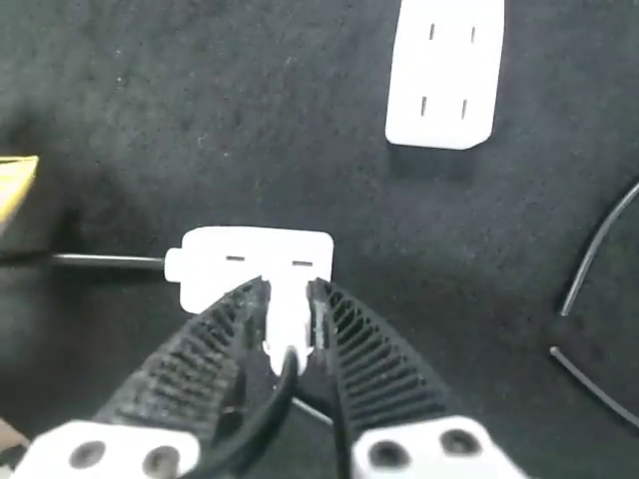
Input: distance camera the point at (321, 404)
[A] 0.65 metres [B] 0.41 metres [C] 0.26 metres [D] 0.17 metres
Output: [D] 0.17 metres
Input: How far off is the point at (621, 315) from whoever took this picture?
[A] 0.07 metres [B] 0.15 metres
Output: [B] 0.15 metres
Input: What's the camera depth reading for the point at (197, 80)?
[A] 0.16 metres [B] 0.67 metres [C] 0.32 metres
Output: [A] 0.16 metres
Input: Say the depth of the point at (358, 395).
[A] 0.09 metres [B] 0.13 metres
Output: [A] 0.09 metres
